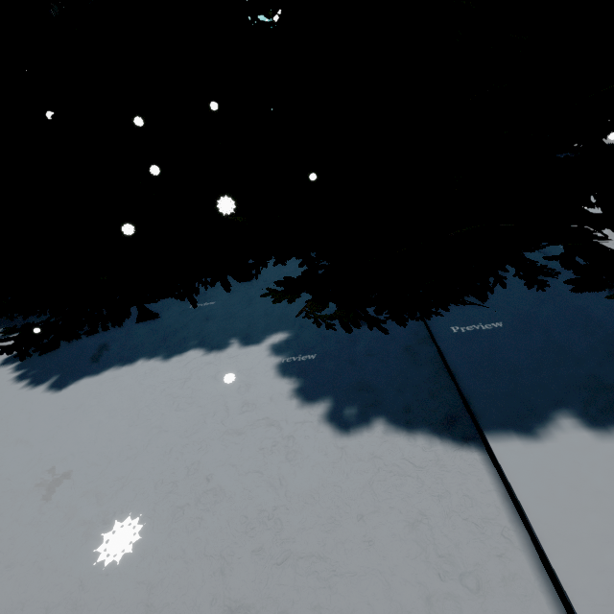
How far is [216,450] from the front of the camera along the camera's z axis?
3.43 metres

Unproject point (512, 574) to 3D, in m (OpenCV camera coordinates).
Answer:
(1.36, 1.76, 2.03)

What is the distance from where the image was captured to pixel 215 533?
2.65 metres

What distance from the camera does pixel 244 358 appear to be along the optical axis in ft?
16.2

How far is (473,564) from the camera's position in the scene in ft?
6.93

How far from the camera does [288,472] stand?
3012 mm

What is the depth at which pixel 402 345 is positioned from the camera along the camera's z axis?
4.37m

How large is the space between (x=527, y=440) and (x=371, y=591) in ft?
5.72

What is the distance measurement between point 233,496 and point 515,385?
3027 mm

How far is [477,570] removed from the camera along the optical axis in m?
2.08

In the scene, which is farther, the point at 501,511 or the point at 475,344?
the point at 475,344

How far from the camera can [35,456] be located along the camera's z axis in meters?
3.95

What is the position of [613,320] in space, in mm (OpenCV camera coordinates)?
(3697, 168, 3703)

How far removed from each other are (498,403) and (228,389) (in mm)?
3248

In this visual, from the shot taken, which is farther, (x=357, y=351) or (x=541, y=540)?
(x=357, y=351)

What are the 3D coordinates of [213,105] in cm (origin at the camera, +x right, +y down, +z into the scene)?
(-147, -317, 481)

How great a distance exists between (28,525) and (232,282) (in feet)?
19.4

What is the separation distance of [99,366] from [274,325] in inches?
132

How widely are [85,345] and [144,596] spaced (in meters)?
5.70

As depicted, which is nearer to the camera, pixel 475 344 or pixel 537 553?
pixel 537 553

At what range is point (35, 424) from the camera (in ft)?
14.9

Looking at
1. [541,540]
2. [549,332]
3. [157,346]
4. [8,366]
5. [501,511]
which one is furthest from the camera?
[8,366]

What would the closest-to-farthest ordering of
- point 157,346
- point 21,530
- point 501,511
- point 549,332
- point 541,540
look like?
point 541,540 < point 501,511 < point 21,530 < point 549,332 < point 157,346
